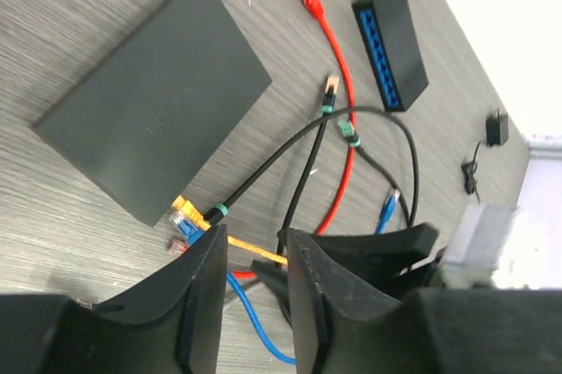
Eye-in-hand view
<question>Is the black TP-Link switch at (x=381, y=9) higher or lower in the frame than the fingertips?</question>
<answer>higher</answer>
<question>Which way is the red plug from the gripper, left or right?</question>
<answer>right</answer>
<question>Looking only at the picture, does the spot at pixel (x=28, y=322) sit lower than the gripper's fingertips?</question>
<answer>yes</answer>
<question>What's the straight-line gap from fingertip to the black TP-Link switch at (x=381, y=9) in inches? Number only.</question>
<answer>14.2</answer>
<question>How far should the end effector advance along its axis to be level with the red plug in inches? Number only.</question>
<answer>11.4</answer>
